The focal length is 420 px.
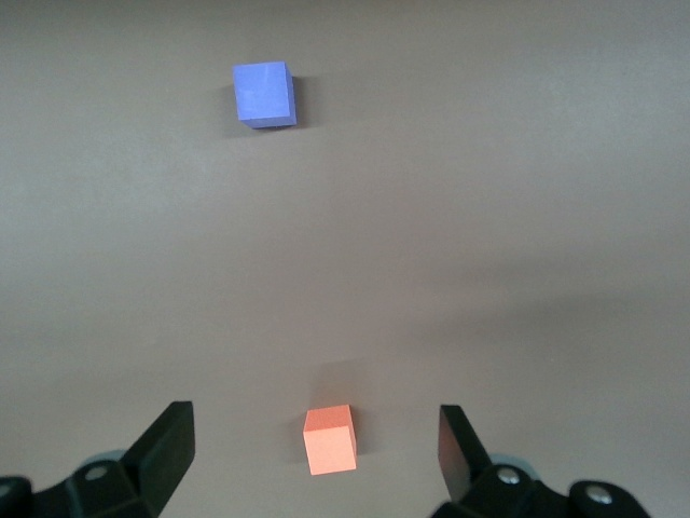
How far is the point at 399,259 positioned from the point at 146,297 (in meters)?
0.349

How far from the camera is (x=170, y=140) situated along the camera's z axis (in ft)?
1.752

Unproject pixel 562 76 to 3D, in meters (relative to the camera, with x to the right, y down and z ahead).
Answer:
(0.270, -0.233, 0.521)

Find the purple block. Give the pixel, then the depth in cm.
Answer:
[263,94], 47.1 cm

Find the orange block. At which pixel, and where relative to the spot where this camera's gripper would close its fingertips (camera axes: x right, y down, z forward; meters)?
(330,438), offset (-0.012, 0.173, 0.379)

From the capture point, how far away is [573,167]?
21.24 inches

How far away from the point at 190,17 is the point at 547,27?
1.448ft

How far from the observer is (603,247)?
55.7cm

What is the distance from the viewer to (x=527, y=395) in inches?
23.31

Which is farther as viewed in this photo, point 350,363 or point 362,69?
point 350,363

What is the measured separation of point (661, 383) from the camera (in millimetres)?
589

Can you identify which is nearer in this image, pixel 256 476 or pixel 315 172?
pixel 315 172

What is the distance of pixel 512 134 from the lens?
1.747 feet

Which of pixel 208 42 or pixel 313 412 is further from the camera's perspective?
pixel 313 412

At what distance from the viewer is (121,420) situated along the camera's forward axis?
0.599m

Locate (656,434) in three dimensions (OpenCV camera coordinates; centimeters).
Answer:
(44.9, 25.3, 60.1)

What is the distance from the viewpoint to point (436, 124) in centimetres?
53.1

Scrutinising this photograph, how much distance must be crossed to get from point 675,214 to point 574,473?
0.395m

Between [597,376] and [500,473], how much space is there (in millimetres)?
588
